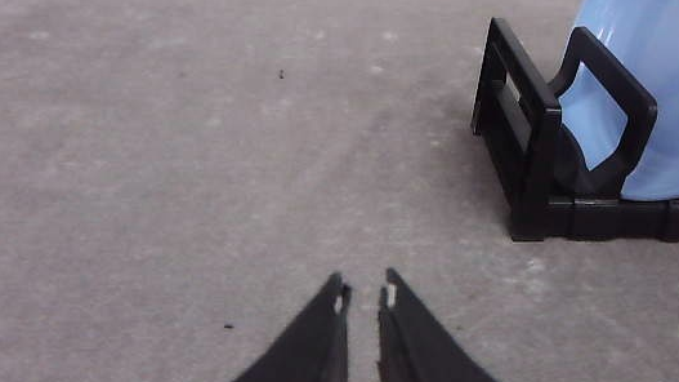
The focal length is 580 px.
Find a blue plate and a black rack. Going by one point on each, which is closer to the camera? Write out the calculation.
Blue plate: pixel (673, 1), depth ≈ 35.9 cm
Black rack: pixel (558, 199), depth ≈ 30.9 cm
Compare the depths: 30.9 < 35.9
Closer to the camera: black rack
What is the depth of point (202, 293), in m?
0.271
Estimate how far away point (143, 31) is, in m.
0.529
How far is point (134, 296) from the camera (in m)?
0.268
